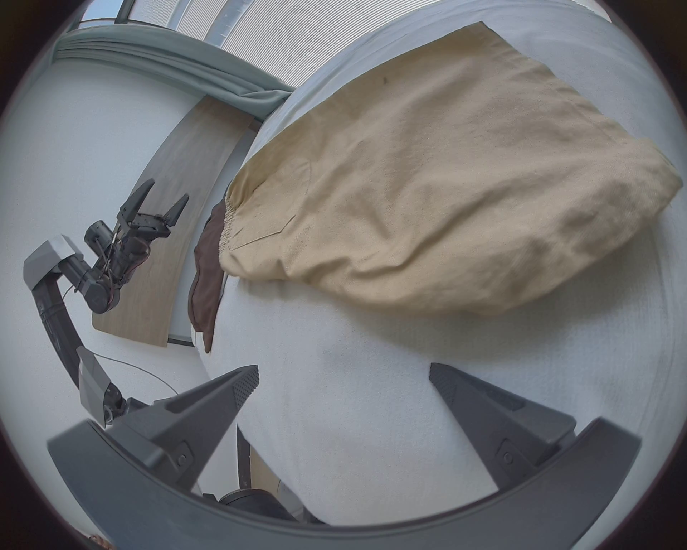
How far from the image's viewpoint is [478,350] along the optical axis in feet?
0.23

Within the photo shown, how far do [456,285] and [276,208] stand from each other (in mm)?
232

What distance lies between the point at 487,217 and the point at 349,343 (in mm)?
105

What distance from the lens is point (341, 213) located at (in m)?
0.14

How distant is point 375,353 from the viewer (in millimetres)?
105

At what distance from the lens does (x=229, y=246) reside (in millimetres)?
265

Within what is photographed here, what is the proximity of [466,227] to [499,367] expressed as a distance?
6.3 centimetres

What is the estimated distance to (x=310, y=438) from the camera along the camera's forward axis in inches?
4.64

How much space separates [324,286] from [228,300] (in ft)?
0.98

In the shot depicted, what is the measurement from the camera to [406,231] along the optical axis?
0.325 ft

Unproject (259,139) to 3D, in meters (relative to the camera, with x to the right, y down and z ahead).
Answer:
(-0.427, -0.699, 0.775)

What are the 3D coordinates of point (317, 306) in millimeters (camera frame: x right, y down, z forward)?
(-20, 25, 149)

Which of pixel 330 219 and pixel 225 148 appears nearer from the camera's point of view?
pixel 330 219

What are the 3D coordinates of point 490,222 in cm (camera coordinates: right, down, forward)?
(5.9, -2.1, 6.1)

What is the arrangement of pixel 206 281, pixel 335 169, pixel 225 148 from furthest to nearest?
pixel 225 148 > pixel 206 281 > pixel 335 169

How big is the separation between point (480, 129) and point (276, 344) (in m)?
0.24

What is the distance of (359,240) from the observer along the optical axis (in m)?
0.12

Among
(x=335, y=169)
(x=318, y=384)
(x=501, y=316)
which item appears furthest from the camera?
(x=335, y=169)

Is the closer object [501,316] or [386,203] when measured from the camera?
[501,316]

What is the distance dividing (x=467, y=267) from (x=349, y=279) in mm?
62

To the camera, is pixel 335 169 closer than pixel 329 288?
No

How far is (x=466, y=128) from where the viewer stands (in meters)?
0.09

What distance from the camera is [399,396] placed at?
87 millimetres
